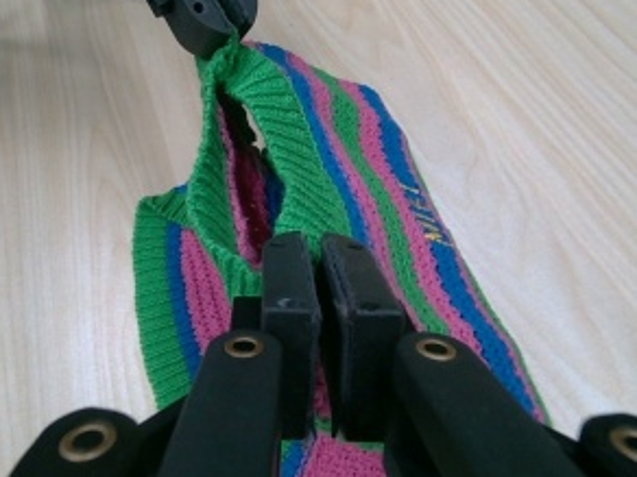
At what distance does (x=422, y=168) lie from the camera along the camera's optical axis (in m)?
0.247

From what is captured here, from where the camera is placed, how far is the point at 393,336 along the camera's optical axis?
0.242 feet

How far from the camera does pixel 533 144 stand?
0.829 ft

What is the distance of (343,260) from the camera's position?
0.295 ft

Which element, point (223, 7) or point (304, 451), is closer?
point (223, 7)

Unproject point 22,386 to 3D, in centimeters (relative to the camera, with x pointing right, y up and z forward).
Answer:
(-13.0, -6.6, 19.5)

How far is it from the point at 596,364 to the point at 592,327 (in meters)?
0.015

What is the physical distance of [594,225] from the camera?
229mm

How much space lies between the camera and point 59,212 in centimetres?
24.0

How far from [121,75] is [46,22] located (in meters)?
0.093

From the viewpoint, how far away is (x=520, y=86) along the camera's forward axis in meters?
0.273

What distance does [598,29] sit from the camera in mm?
293

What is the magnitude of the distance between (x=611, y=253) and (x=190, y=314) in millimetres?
186

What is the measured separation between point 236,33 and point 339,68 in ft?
0.476

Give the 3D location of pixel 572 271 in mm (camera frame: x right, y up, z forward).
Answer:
(109, -14, 218)

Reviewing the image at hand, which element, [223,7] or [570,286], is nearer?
[223,7]

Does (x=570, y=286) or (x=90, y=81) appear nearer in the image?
(x=570, y=286)

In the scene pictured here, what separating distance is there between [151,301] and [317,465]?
0.100m

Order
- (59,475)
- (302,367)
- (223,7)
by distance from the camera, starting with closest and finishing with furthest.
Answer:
(59,475), (302,367), (223,7)

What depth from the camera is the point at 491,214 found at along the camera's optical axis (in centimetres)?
23.3

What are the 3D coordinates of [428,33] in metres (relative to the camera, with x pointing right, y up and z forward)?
(0.066, 0.125, 0.297)

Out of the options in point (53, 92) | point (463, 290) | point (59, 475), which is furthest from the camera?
point (53, 92)

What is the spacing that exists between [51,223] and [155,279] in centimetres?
7.4
